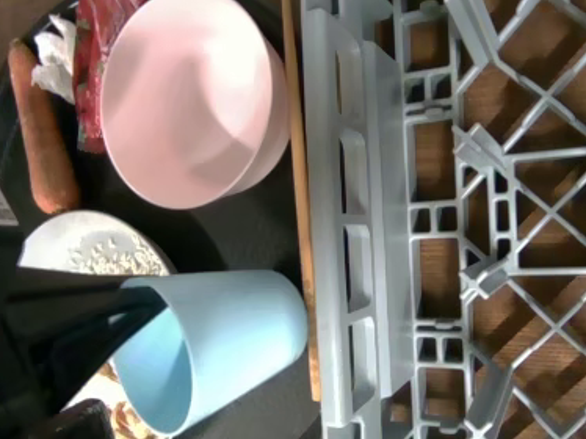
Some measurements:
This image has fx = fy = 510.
Sweeping the cup near <213, 361> closer to the carrot near <36, 135>: fingers go on which side of the cup near <213, 361>, left or right, in the camera view?

right

Would someone who claims the carrot near <36, 135> lies left of the image centre be mistaken?

no

